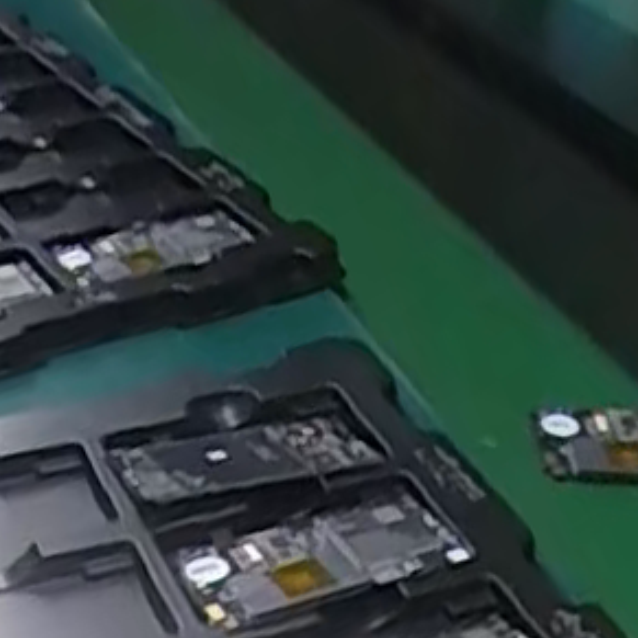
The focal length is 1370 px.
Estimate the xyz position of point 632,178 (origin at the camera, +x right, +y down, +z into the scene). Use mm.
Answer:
(392, -174, 1771)

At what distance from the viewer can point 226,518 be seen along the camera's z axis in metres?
0.637

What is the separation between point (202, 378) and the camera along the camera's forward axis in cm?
75.5

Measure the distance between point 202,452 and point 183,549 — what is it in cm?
7.7

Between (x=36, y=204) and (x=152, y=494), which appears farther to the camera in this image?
(x=36, y=204)

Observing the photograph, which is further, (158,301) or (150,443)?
(158,301)

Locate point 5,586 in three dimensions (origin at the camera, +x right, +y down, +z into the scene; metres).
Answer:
(-0.141, 0.120, 0.603)

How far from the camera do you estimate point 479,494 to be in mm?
666

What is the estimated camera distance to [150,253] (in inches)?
33.53

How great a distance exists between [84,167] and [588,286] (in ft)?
3.084

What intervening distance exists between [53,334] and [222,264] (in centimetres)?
11.6

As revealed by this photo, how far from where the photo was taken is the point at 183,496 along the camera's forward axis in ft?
2.124

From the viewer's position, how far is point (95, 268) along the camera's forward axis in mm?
845

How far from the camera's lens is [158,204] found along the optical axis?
37.13 inches

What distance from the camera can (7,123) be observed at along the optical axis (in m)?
1.094

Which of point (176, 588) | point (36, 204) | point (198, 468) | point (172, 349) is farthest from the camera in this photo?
point (36, 204)

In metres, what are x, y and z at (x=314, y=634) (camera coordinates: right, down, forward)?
(-0.002, 0.134, 0.574)

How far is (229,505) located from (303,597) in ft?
0.244

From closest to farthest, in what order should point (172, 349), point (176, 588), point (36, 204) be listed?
point (176, 588) < point (172, 349) < point (36, 204)

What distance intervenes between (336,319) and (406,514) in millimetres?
231

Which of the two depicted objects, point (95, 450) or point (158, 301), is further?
point (158, 301)

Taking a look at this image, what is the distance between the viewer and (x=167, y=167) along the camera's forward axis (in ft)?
3.226
